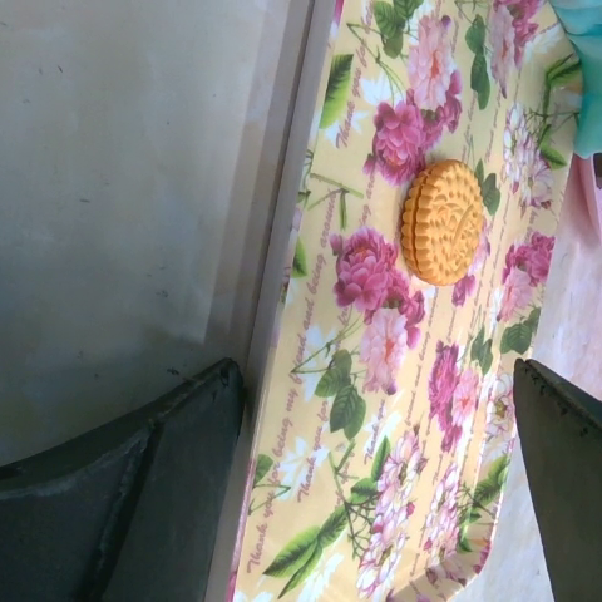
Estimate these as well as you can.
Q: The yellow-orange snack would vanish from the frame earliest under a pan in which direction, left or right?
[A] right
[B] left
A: B
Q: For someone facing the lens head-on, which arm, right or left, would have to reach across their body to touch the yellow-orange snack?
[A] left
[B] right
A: B
